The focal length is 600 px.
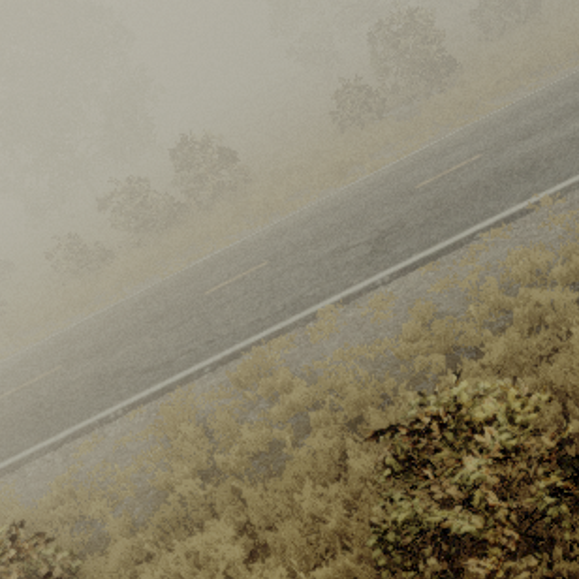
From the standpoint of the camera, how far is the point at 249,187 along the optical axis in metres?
23.8

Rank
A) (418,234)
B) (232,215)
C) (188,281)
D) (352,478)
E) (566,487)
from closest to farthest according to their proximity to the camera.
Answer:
(566,487)
(352,478)
(418,234)
(188,281)
(232,215)

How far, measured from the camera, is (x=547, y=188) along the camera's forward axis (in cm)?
1178

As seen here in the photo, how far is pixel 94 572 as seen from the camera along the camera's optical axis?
23.2 feet

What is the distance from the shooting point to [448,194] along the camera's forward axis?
13.7m

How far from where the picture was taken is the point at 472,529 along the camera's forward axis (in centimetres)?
423

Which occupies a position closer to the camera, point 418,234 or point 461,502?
point 461,502

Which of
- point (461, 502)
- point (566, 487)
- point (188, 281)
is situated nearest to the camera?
point (566, 487)

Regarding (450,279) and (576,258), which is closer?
(576,258)

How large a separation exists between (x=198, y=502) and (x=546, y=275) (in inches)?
248

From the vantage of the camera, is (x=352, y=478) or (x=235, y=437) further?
(x=235, y=437)

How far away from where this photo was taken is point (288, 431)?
8565mm

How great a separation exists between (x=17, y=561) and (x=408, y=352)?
598 centimetres

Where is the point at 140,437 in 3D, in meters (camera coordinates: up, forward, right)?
(-2.69, 10.68, -2.68)

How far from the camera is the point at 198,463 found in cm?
880

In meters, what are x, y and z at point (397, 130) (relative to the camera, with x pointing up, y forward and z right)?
(5.64, 22.36, 3.95)

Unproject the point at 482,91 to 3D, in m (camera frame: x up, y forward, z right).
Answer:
(6.83, 21.65, 6.78)

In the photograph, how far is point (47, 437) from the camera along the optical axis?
12060 mm

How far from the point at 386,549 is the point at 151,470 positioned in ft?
18.5

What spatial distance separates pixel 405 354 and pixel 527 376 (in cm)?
189
